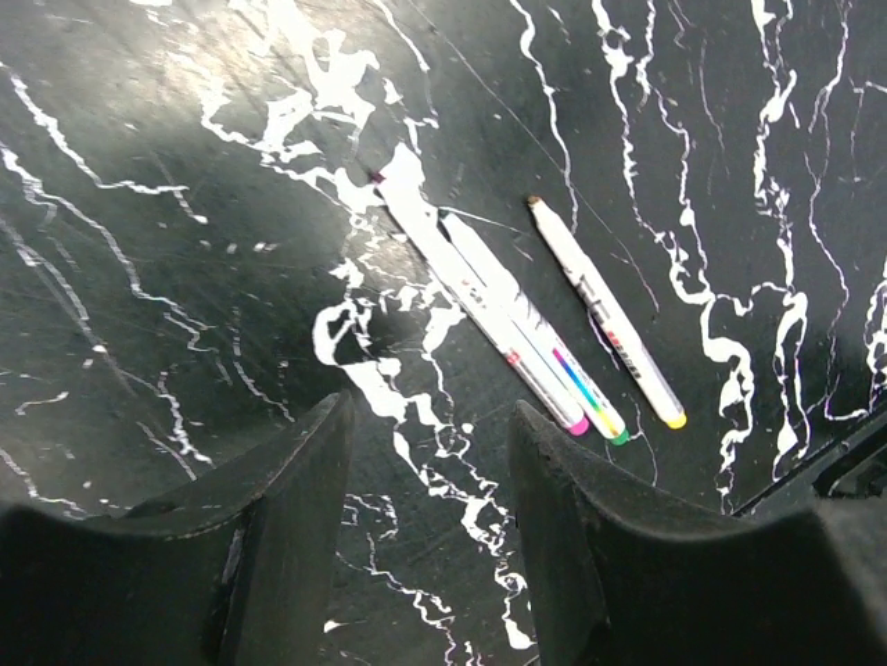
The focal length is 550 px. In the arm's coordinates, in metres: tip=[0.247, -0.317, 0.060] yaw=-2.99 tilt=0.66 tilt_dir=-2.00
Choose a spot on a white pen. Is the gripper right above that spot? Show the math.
White pen: at (584, 276)
Where the gripper would land: (379, 352)
Error right in the picture ≈ 0.075 m
Error up in the picture ≈ 0.022 m
Picture right, in the arm's axes = (cos(yaw), sin(yaw)) = (cos(-2.99), sin(-2.99)) = (-0.989, -0.151)
Picture up, in the arm's axes = (-sin(yaw), cos(yaw)) = (0.151, -0.989)
Move = error right · picture right + error up · picture up = 0.075 · (-0.989, -0.151) + 0.022 · (0.151, -0.989) = (-0.071, -0.033) m
Goal = tip + move = (0.247, -0.317) + (-0.071, -0.033) = (0.176, -0.350) m
Distance to move = √((-0.071)² + (-0.033)²) = 0.078 m
Lined up (within 0.02 m)? 0.078 ≥ 0.02, so no
